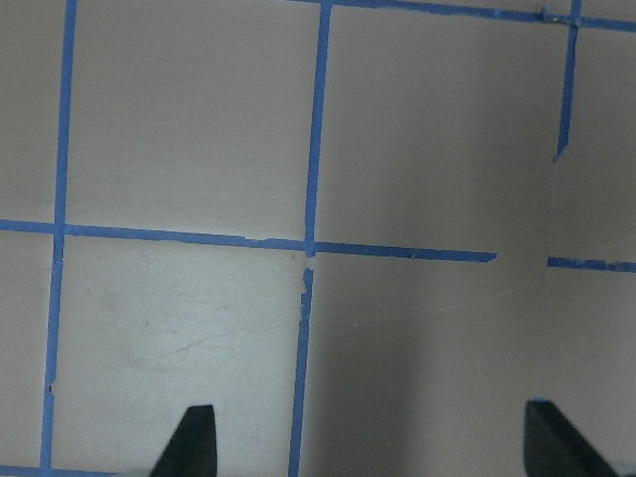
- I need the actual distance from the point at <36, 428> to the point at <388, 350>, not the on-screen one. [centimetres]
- 35.1 centimetres
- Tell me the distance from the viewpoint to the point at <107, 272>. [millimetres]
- 491 millimetres
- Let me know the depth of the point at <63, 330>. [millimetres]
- 493 millimetres
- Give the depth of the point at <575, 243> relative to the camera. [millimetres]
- 497 millimetres
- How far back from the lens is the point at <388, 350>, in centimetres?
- 50.0 centimetres
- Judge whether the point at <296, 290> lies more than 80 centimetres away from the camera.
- No
